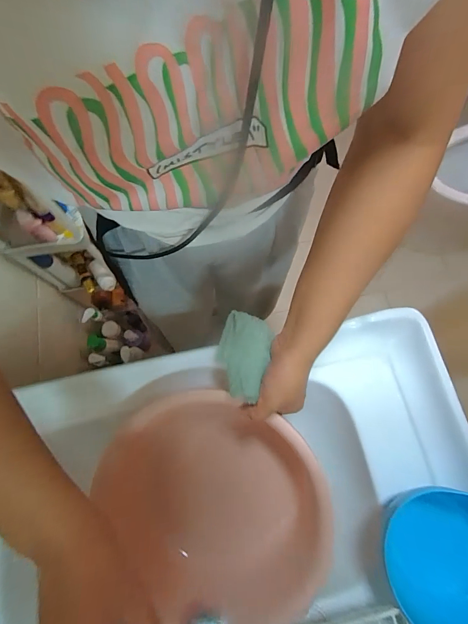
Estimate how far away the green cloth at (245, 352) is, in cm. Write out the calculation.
Edge pixels: (257, 317), (232, 396)
Actual span ~ 10.5 cm
Apparent span = sqrt((257 - 232)**2 + (396 - 317)**2) = 83 px
Focal length ~ 320 px
Depth = focal length * actual span / apparent span = 320 * 10.5 / 83 = 40.5 cm
